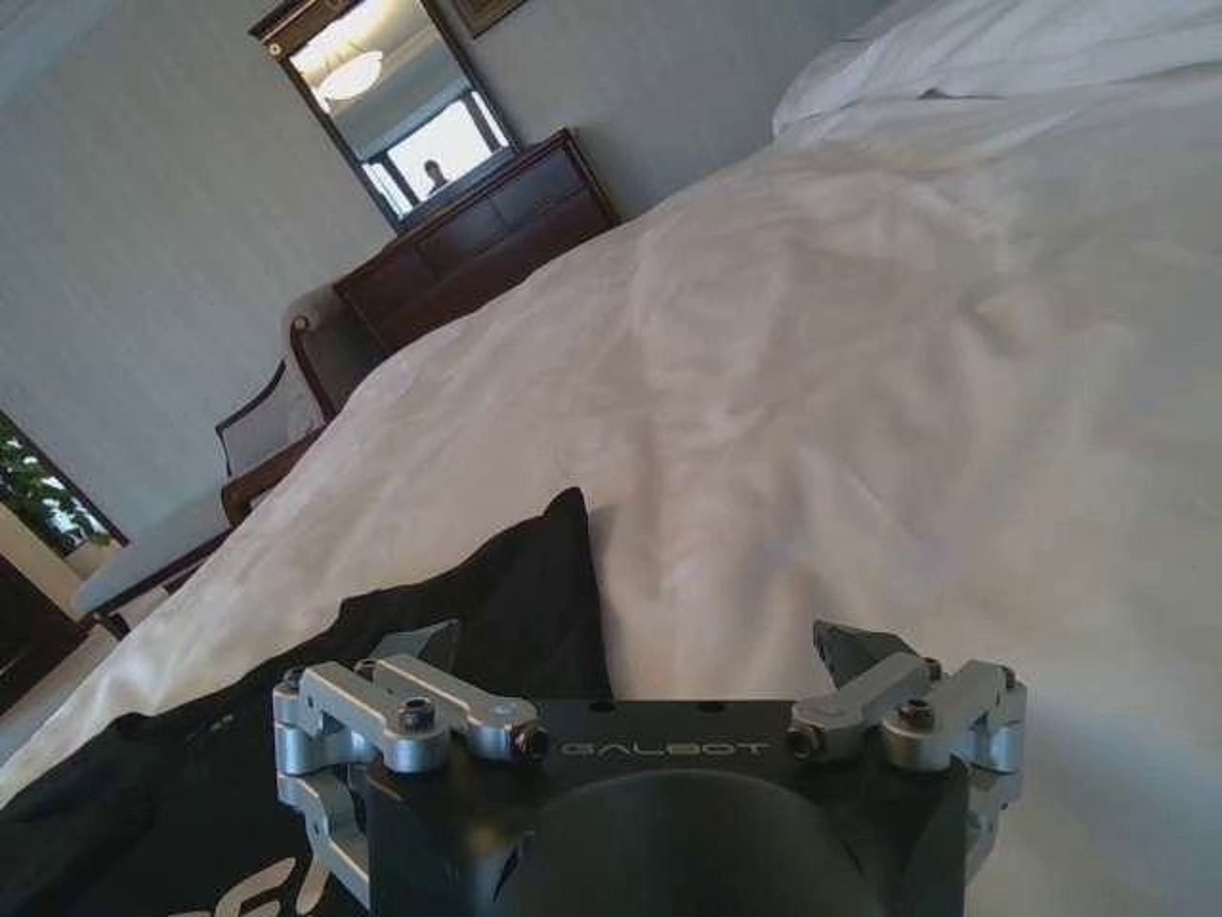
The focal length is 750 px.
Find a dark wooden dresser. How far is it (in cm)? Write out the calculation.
Pixel: (541, 205)
Endpoints: (359, 317), (592, 174)
Span in the image = sqrt((592 - 359)**2 + (317 - 174)**2) = 273 px
Physical span ~ 113.5 cm
Depth = focal length * physical span / span in the image = 750 * 113.5 / 273 = 311.8 cm
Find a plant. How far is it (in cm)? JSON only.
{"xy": [35, 495], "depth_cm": 475.5}
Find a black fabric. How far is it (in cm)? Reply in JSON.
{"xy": [163, 812], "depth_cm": 38.2}
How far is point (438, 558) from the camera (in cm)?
50.2
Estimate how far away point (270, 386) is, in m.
3.720
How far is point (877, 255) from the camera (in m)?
0.526
